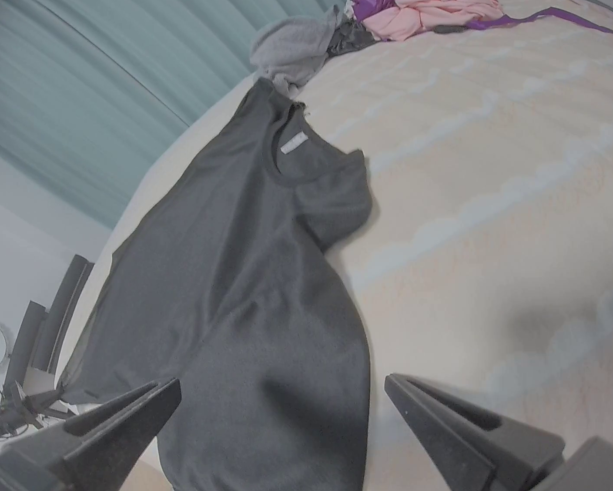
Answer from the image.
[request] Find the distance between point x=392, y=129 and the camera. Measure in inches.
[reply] 7.0 in
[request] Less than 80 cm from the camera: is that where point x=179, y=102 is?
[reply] no
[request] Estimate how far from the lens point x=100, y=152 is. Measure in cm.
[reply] 138.8 cm
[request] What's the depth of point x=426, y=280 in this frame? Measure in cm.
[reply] 10.2 cm
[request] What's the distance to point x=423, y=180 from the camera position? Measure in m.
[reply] 0.135 m
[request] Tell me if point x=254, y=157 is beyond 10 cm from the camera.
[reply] yes
